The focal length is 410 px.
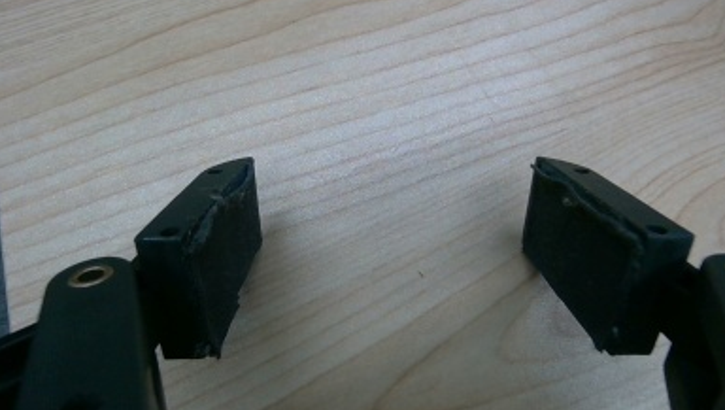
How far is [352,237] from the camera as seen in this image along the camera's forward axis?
10.6cm

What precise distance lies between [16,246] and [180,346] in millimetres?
69

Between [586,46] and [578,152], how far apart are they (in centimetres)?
4.0

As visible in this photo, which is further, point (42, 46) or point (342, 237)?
point (42, 46)

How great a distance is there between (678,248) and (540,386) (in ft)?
0.155

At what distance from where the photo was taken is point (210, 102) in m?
0.121

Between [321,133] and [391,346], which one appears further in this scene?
[321,133]

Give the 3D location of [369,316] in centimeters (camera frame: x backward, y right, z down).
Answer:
(-9.9, 0.2, 2.7)

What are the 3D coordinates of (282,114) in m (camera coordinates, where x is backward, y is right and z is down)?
(-0.120, -0.023, -0.027)

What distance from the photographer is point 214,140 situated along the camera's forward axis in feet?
0.382

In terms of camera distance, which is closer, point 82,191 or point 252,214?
point 252,214

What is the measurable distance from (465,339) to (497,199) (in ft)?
0.123

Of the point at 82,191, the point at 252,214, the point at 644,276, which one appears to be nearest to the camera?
the point at 644,276

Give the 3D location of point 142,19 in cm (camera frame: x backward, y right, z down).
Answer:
(-13.3, -7.2, -6.1)

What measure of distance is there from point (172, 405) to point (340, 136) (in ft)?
0.255

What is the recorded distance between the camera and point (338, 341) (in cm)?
9.7

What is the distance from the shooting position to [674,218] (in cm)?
10.8

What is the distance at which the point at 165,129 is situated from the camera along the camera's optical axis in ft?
0.387

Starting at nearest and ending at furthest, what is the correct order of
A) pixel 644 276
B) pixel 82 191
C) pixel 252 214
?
pixel 644 276
pixel 252 214
pixel 82 191

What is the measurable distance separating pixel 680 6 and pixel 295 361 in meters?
0.167

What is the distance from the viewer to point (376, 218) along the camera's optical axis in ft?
0.354

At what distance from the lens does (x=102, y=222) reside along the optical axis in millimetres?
107

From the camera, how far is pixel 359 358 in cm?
9.5
